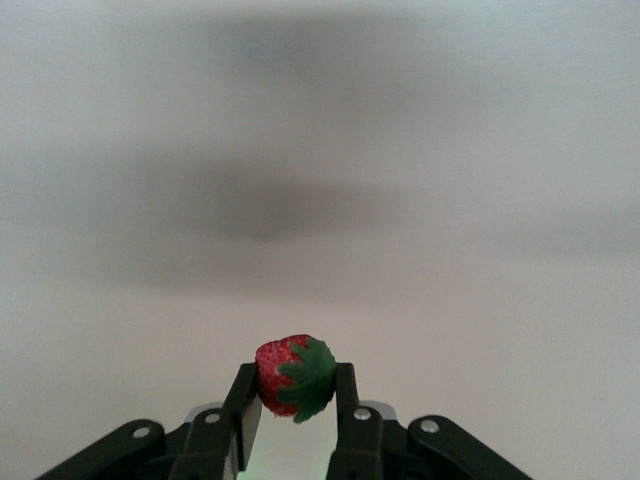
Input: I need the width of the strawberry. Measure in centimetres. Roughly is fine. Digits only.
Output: 3
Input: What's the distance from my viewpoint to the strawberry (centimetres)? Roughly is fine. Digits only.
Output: 14
